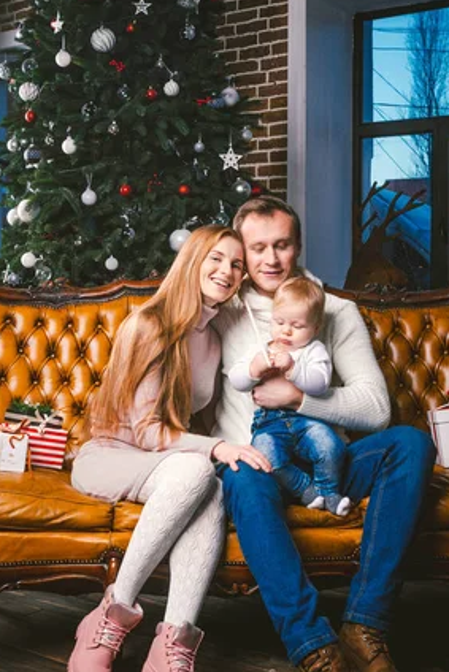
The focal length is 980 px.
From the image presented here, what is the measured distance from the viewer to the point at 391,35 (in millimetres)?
5833

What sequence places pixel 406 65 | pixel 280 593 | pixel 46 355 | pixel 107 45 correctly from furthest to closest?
pixel 406 65 > pixel 107 45 > pixel 46 355 > pixel 280 593

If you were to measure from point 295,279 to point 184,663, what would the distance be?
1029mm

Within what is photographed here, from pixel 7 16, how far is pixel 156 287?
412cm

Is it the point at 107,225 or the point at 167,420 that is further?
the point at 107,225

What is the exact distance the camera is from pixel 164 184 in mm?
4938

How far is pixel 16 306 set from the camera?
3439 mm

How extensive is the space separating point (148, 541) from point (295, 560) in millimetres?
359

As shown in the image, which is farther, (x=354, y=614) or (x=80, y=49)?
(x=80, y=49)

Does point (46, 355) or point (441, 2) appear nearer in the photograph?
point (46, 355)

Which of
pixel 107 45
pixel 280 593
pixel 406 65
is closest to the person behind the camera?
pixel 280 593

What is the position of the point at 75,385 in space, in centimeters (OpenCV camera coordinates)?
(-51, 17, 337)

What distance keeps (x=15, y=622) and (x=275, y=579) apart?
1.12 metres

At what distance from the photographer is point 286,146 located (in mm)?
5525

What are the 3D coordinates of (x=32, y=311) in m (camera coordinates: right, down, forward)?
(-0.67, -0.09, 3.44)

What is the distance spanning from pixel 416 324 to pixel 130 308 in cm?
100

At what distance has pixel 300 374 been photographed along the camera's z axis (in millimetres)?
2620

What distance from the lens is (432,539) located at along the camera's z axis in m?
2.67

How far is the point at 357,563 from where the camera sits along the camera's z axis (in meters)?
2.61

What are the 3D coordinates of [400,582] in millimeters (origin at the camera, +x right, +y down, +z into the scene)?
(435, 609, 2439)

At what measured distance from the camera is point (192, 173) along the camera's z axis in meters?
5.01

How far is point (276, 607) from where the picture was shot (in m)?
2.28

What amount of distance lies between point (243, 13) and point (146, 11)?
0.83 metres
